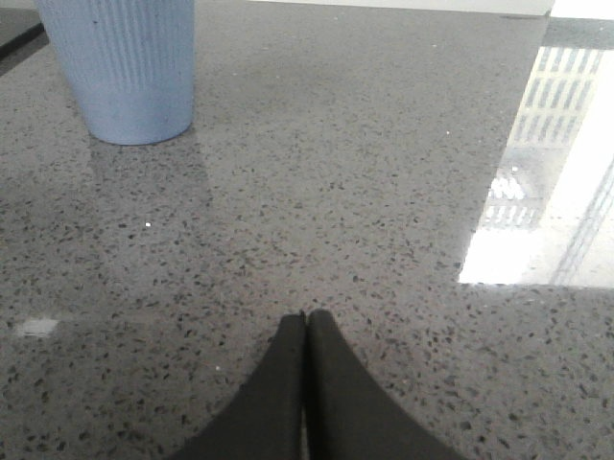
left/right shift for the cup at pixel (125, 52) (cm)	left: 8.8
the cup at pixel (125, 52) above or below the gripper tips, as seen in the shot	above
